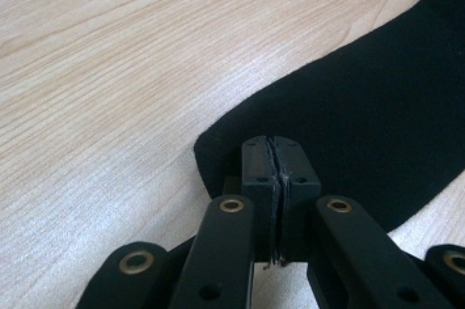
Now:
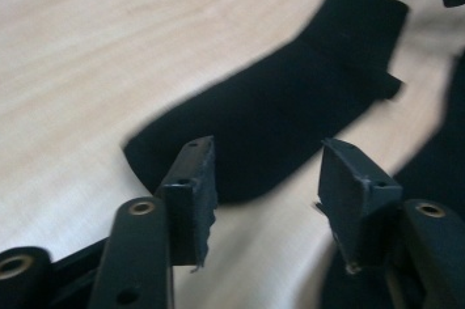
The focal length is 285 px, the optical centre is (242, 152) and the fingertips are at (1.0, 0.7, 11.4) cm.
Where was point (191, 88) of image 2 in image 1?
[278, 64]
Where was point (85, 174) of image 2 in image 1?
[151, 176]
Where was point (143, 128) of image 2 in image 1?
[215, 121]
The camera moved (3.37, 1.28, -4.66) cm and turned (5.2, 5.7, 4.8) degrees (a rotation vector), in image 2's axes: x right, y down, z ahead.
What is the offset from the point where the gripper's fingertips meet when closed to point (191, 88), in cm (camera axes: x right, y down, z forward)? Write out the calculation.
Same point in image 1: (278, 64)
Lens distortion: small
Corrected for the turn = (278, 64) rotated by (-5.2, -5.7, -4.8) degrees = (243, 91)
Disparity in x = 243 − 191 = 52 px
Pixels from centre = 243 − 242 = 1 px
Depth = (focal length × move right − pixels from centre × move ahead) ÷ disparity = (285 × 3.37 − 1 × (-4.66)) ÷ 52 = (960.45 − (-4.66)) ÷ 52 = 965.11 ÷ 52 = 18.6 cm
Right of the camera = (x − centre x) × depth ÷ focal length = (191 − 242) × 18.6 ÷ 285 = -3.3 cm
Down from the camera = (y − centre y) × depth ÷ focal length = (88 − 152) × 18.6 ÷ 285 = -4.2 cm
Offset = (right, down, depth) − fingertips = (-3.3, -4.2, 18.6) − (1.0, 0.7, 11.4) = (-4.3, -4.9, 7.2) cm
Between the fingers? no
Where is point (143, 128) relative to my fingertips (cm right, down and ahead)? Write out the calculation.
Same point in image 1: (215, 121)
Lens distortion: small
Corrected for the turn = (215, 121) rotated by (-5.2, -5.7, -4.8) degrees = (185, 150)
Disparity in x = 185 − 143 = 42 px
Pixels from centre = 185 − 242 = -57 px
Depth = (focal length × move right − pixels from centre × move ahead) ÷ disparity = (285 × 3.37 − (-57) × (-4.66)) ÷ 42 = (960.45 − 265.62) ÷ 42 = 694.83 ÷ 42 = 16.5 cm
Right of the camera = (x − centre x) × depth ÷ focal length = (143 − 242) × 16.5 ÷ 285 = -5.7 cm
Down from the camera = (y − centre y) × depth ÷ focal length = (128 − 152) × 16.5 ÷ 285 = -1.4 cm
Offset = (right, down, depth) − fingertips = (-5.7, -1.4, 16.5) − (1.0, 0.7, 11.4) = (-6.7, -2.1, 5.1) cm
Between the fingers? no
